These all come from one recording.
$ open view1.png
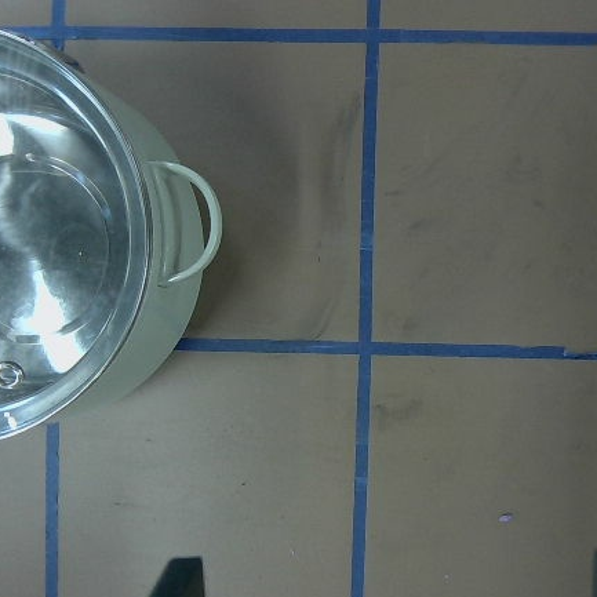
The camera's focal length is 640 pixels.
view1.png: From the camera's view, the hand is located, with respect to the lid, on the right.
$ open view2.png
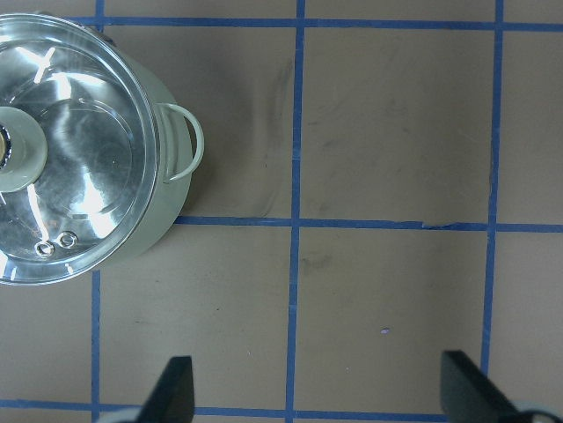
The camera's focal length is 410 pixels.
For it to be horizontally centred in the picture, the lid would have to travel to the right.
